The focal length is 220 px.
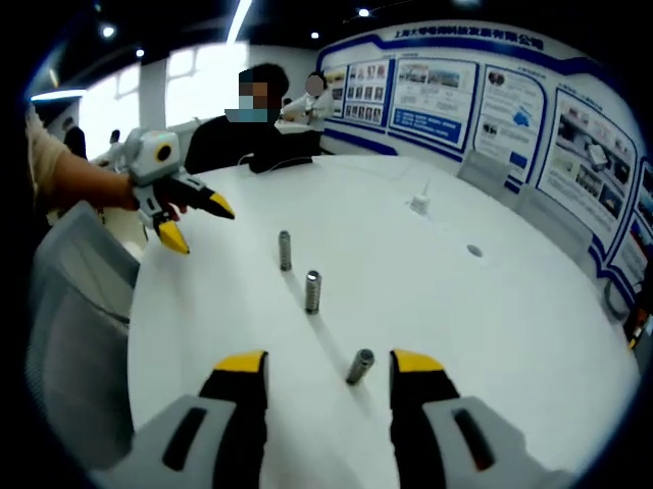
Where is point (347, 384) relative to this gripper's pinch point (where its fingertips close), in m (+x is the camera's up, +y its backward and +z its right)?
(-0.063, -0.048, 0.012)

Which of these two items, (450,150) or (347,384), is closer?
(347,384)

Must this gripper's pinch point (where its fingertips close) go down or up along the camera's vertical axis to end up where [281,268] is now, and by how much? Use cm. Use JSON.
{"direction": "up", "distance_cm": 3.9}

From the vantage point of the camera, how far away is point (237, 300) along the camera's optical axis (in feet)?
0.789

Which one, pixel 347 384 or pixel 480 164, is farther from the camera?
pixel 480 164

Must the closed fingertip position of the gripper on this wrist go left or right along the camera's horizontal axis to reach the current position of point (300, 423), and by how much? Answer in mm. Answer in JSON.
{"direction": "left", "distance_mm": 29}

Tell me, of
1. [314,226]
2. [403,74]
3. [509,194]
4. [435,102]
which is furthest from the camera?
[403,74]

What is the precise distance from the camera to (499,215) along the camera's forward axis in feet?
1.898

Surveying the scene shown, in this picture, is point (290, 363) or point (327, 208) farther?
point (327, 208)

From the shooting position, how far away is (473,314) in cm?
24.5

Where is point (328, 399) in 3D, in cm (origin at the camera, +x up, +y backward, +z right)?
(-13.3, -16.0, -0.2)

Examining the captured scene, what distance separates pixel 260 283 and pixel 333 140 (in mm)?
4127

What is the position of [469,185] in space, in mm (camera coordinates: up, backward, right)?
(309, -814, 652)

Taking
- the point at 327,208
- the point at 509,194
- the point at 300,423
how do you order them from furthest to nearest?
the point at 509,194 > the point at 327,208 > the point at 300,423

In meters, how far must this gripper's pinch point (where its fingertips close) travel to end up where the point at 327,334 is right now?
0.096

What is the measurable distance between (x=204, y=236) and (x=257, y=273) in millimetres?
147

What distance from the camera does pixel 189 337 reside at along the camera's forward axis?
0.188m

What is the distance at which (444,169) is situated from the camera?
2017 millimetres

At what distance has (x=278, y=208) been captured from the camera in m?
0.433

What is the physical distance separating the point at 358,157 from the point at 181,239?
2.733 feet

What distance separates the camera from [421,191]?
61.2 centimetres

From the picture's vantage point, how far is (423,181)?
2.292 ft

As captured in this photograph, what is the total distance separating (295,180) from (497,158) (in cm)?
198.0

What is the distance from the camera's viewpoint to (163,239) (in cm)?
19.2

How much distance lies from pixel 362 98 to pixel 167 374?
3674 mm

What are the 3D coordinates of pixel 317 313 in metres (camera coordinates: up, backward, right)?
(-0.070, -0.238, -0.014)

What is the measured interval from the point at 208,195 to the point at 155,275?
0.153 metres
